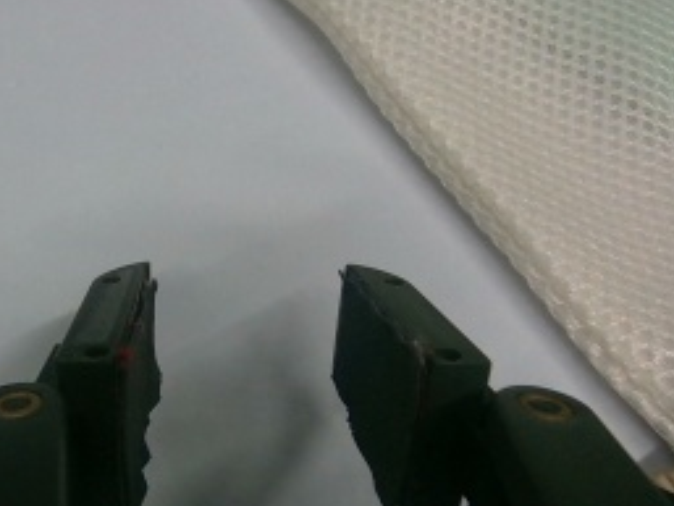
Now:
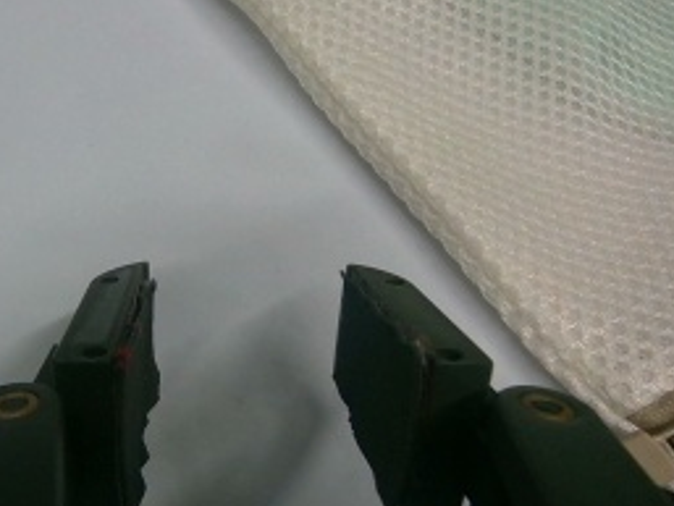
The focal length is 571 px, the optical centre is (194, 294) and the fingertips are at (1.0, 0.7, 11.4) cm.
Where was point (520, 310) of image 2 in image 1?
[588, 328]
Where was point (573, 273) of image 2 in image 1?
[644, 294]
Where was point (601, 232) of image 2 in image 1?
[673, 253]
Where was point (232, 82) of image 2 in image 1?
[298, 90]
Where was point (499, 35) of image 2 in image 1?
[571, 52]
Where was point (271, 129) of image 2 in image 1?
[337, 138]
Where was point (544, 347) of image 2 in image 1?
[612, 366]
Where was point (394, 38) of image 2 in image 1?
[465, 51]
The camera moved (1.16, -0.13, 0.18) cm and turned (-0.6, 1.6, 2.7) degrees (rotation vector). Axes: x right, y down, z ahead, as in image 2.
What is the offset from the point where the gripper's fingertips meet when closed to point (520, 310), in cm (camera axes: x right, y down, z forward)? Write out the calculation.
Match in image 1: (588, 328)
Lens distortion: small
Corrected for the turn = (588, 328) rotated by (0.6, -1.6, -2.7) degrees = (566, 304)
Disparity in x = 566 - 520 = 46 px
Pixels from centre = 566 - 194 = 372 px
Depth = (focal length · move right - pixels from centre · move ahead) / disparity = (571 · 1.16 - 372 · 0.18) / 46 = (662.36 - 66.96) / 46 = 595.4 / 46 = 12.9 cm
Right of the camera = (x - centre x) · depth / focal length = (520 - 194) · 12.9 / 571 = 7.4 cm
Down from the camera = (y - centre y) · depth / focal length = (310 - 294) · 12.9 / 571 = 0.4 cm
From the fingertips = (right, down, depth) - fingertips = (7.4, 0.4, 12.9) - (1.0, 0.7, 11.4) = (6.4, -0.3, 1.5) cm
Would the fingertips close on that exact spot? no
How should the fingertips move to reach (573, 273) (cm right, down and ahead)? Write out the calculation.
Match in image 1: (644, 294)
Lens distortion: small
Corrected for the turn = (644, 294) rotated by (0.6, -1.6, -2.7) degrees = (618, 268)
Disparity in x = 618 - 573 = 45 px
Pixels from centre = 618 - 194 = 424 px
Depth = (focal length · move right - pixels from centre · move ahead) / disparity = (571 · 1.16 - 424 · 0.18) / 45 = (662.36 - 76.32) / 45 = 586.04 / 45 = 13.0 cm
Right of the camera = (x - centre x) · depth / focal length = (573 - 194) · 13.0 / 571 = 8.6 cm
Down from the camera = (y - centre y) · depth / focal length = (273 - 294) · 13.0 / 571 = -0.5 cm
From the fingertips = (right, down, depth) - fingertips = (8.6, -0.5, 13.0) - (1.0, 0.7, 11.4) = (7.6, -1.2, 1.6) cm
Would the fingertips close on that exact spot? no
